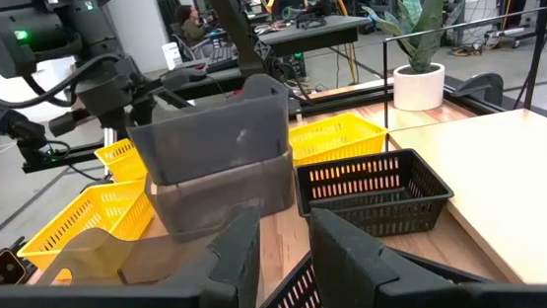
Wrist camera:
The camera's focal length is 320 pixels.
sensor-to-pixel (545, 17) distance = 16.8 inches
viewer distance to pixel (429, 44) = 24.0 inches
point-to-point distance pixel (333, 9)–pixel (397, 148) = 40.8 inches
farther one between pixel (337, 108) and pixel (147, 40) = pixel (147, 40)
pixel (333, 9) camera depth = 51.9 inches
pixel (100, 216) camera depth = 19.0 inches
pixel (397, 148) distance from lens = 18.2 inches
